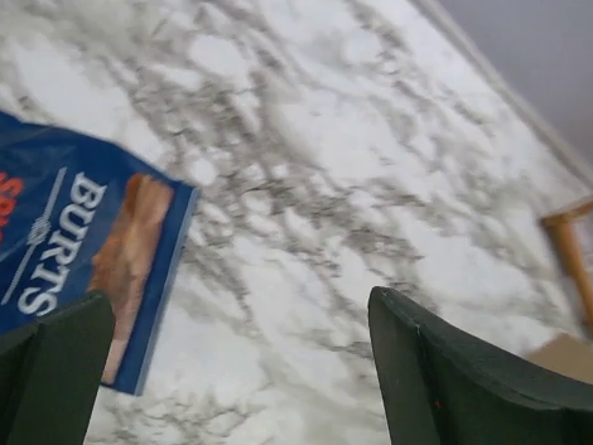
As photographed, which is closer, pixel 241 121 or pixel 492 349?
pixel 492 349

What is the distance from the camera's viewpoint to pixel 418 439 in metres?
0.11

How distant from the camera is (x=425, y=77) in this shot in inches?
21.45

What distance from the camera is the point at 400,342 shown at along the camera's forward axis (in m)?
0.12

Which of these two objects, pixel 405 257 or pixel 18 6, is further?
pixel 405 257

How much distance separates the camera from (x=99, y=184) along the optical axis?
10.91 inches

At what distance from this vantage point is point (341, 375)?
36.9 cm

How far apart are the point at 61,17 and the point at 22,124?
0.09 metres

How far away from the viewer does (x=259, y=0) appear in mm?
425

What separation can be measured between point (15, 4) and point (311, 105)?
230 mm

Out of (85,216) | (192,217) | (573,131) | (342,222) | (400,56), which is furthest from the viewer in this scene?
(573,131)

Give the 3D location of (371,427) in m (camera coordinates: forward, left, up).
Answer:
(0.373, -0.056, -0.156)

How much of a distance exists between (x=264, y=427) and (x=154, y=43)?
27.7 centimetres

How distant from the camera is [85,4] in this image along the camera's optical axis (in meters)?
0.33

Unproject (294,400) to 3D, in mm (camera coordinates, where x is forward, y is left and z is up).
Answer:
(340, 2, -123)

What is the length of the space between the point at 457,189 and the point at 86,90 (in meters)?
0.37

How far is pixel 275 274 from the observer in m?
0.36

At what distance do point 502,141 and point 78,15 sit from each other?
19.05 inches

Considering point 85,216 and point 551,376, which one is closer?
point 551,376

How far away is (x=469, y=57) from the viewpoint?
61.6cm

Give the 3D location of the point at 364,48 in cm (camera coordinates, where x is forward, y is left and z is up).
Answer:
(49.4, -6.5, 17.0)

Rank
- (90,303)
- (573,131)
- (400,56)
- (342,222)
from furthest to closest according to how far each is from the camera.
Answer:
1. (573,131)
2. (400,56)
3. (342,222)
4. (90,303)

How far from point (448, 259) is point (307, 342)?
192mm
